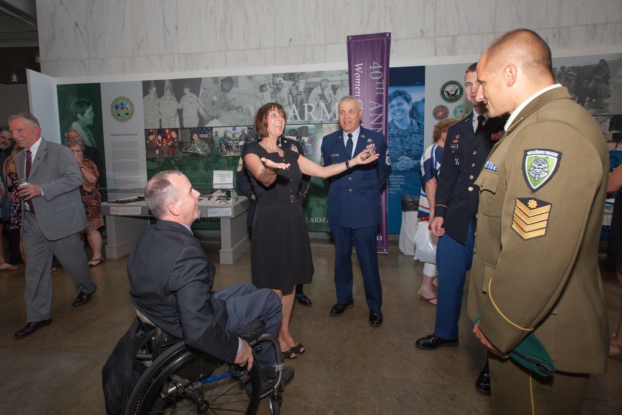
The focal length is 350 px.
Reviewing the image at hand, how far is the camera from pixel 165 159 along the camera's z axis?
629cm

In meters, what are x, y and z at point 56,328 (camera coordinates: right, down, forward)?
(-2.27, 1.08, 3.13)

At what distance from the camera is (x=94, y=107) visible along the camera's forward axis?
6.34 metres

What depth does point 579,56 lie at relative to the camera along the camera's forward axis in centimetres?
528

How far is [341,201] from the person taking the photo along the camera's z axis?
3123mm

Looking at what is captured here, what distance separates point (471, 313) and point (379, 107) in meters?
4.28

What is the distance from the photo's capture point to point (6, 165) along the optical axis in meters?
4.32

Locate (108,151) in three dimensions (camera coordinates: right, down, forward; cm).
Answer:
(-368, -102, 640)

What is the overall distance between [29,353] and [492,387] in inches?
128

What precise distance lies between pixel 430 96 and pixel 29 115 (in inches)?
200

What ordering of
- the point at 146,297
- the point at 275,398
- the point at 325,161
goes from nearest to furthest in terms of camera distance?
the point at 146,297
the point at 275,398
the point at 325,161

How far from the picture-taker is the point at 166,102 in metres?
6.15

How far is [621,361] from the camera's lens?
254cm

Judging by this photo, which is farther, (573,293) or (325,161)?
(325,161)

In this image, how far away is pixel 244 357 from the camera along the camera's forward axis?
5.32 feet

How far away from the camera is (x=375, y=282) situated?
10.1 feet

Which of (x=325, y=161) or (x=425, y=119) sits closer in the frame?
(x=325, y=161)

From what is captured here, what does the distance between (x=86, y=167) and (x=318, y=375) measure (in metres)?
4.06

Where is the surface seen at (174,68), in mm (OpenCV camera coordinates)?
(-2441, -2480, 6297)

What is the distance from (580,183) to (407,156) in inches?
194

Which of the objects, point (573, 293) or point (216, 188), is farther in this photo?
point (216, 188)

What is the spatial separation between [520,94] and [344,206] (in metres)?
2.02

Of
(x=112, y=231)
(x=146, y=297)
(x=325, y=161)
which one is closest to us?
(x=146, y=297)
